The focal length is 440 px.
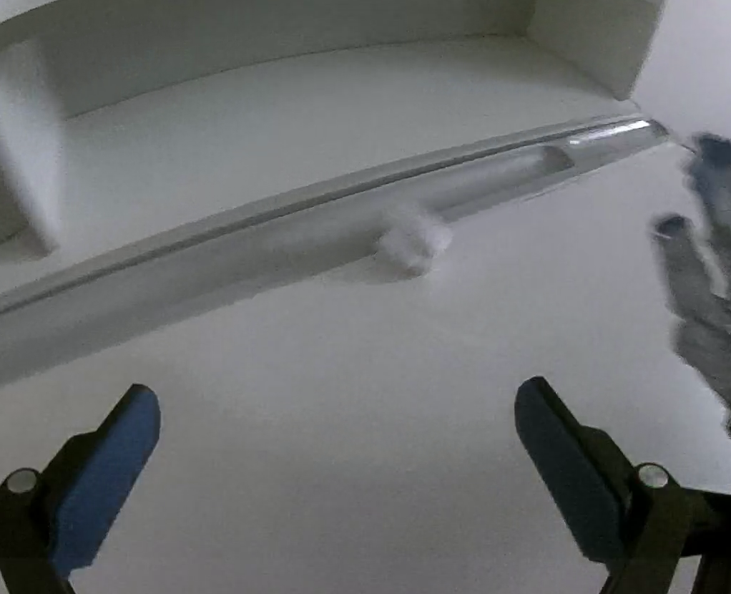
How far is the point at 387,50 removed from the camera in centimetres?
34.1

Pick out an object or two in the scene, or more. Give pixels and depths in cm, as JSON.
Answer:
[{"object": "small white crumpled paper ball", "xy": [413, 245], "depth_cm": 19.5}, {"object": "long groove", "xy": [266, 241], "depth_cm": 20.7}, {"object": "desk", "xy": [337, 513], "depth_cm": 14.1}]

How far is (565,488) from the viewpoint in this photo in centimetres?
8.0

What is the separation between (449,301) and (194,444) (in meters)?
0.124

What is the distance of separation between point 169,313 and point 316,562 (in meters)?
0.119

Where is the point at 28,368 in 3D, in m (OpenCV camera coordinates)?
(-0.150, 0.036, 0.153)

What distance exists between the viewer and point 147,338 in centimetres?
17.1

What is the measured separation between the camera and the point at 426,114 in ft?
0.927

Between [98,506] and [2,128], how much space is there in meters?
0.171

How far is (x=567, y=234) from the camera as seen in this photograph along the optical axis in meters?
0.229

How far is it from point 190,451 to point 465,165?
0.215 m

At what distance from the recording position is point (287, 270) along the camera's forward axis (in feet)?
0.649

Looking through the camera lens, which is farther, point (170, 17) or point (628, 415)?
point (170, 17)

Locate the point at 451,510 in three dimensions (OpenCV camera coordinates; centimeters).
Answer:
(3.2, 7.8, 14.5)

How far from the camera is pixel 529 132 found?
0.286 m

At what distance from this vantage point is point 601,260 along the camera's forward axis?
0.221 meters

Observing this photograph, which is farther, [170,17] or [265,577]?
[170,17]

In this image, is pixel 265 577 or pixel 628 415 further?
pixel 628 415
